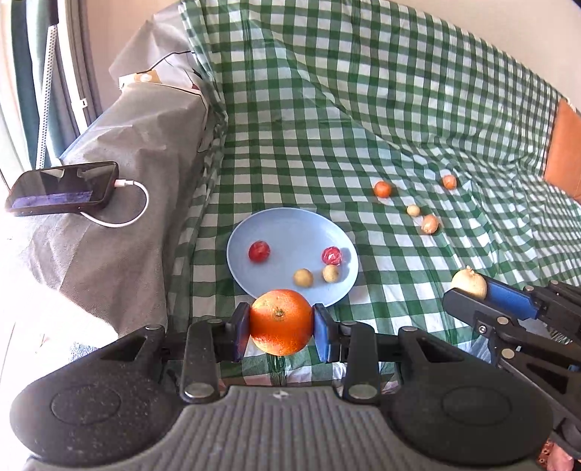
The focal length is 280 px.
Question: What's the difference between how far the light blue plate at pixel (291,232) is and how far the phone at pixel (63,193) is from the camera?
Answer: Around 22.6 centimetres deeper.

Question: So how far is the light blue plate at pixel (291,232) from point (457,295)?
Answer: Somewhere around 33.1 centimetres.

Question: Report the depth value at the green checked cloth at pixel (366,105).
Answer: The green checked cloth at pixel (366,105) sits about 68.4 centimetres away.

Question: What's the depth of the grey covered armrest at pixel (134,150) in this frame?
Answer: Somewhere near 33.0 centimetres.

Question: Can you measure the grey covered armrest at pixel (134,150) to the green checked cloth at pixel (366,105)?
Answer: Close to 60.1 centimetres.

